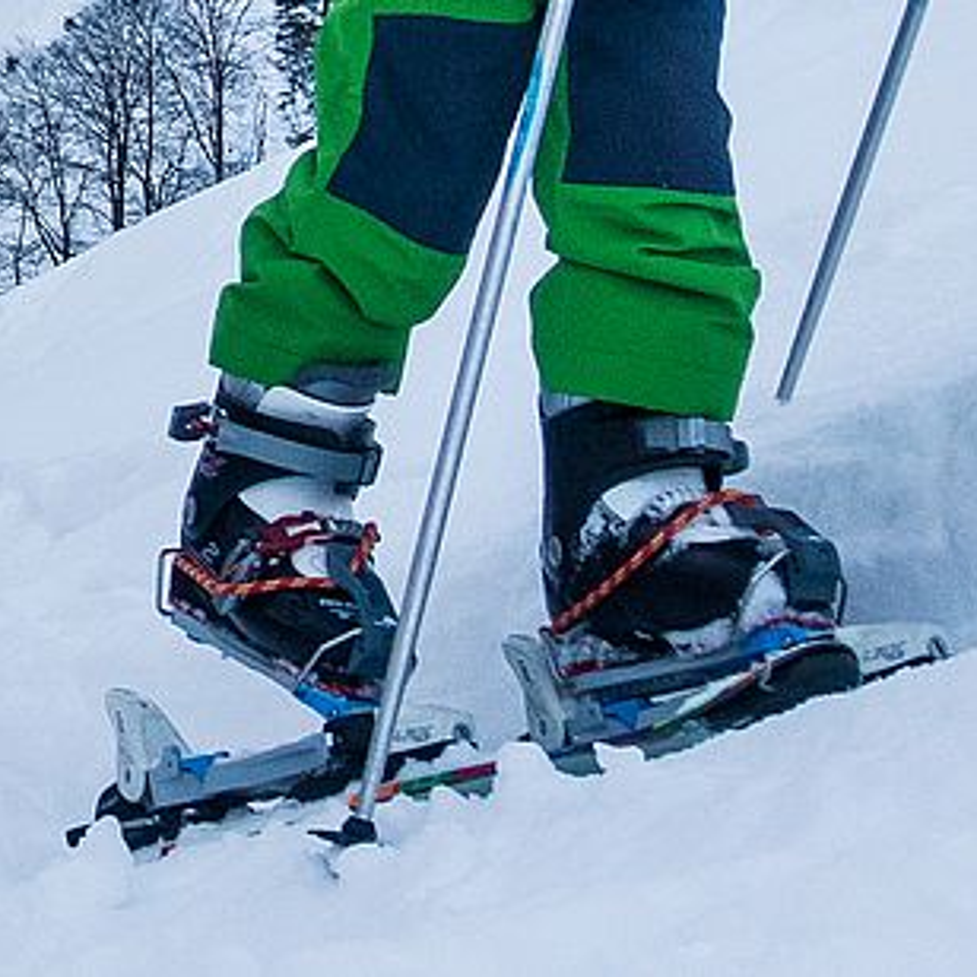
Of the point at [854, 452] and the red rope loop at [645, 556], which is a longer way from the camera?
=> The point at [854, 452] is the more distant one.
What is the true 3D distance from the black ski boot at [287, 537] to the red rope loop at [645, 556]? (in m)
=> The distance is about 0.38 m.
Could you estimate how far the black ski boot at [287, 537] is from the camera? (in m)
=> I'd estimate 2.62 m.
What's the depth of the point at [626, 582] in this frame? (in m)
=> The camera is 2.44 m from the point at [626, 582].
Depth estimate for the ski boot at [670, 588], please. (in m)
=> It's about 2.41 m away.
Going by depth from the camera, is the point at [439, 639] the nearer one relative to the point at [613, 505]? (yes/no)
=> no
